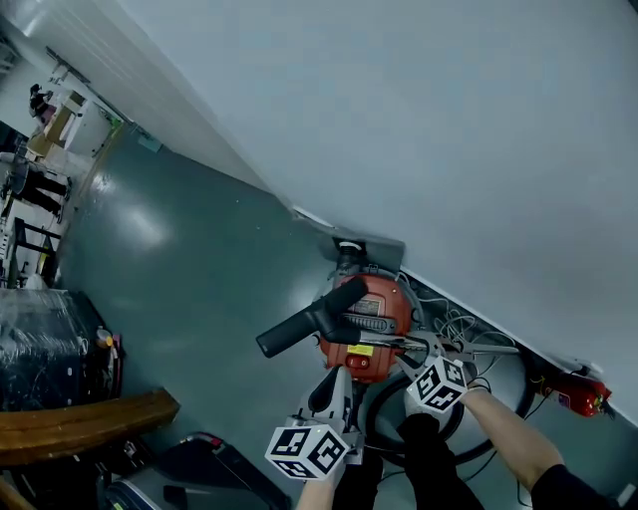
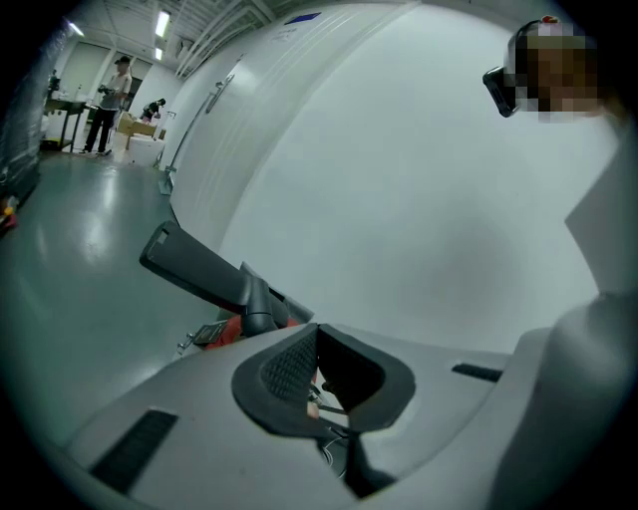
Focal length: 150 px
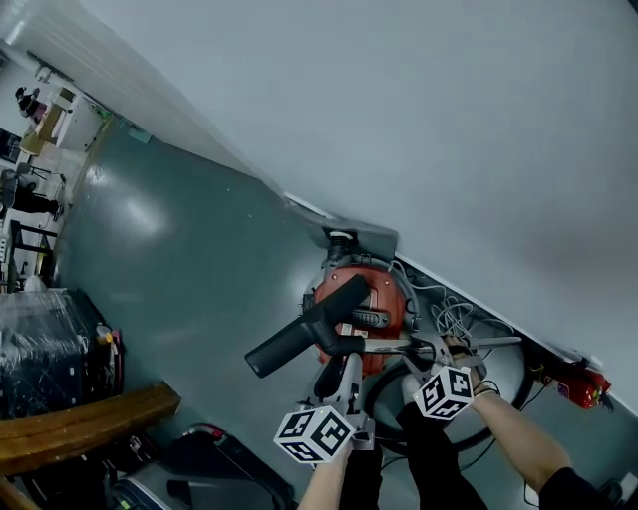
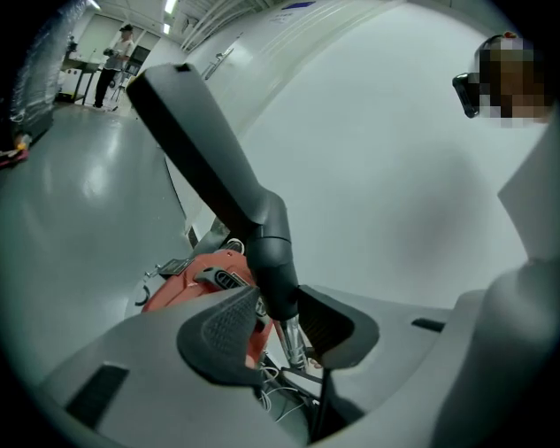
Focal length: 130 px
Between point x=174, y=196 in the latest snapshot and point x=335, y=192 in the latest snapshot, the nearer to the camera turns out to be point x=335, y=192 in the latest snapshot.
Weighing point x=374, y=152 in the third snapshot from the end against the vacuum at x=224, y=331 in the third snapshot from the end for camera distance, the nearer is the vacuum at x=224, y=331 in the third snapshot from the end.
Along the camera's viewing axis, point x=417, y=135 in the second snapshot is 0.287 m out.
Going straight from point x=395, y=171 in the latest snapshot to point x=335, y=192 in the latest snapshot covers 0.161 m.
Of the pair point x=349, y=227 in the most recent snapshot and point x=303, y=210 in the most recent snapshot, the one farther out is point x=303, y=210 in the most recent snapshot.
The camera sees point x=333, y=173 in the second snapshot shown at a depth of 0.388 m.
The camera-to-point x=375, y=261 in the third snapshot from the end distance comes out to 0.358 m.
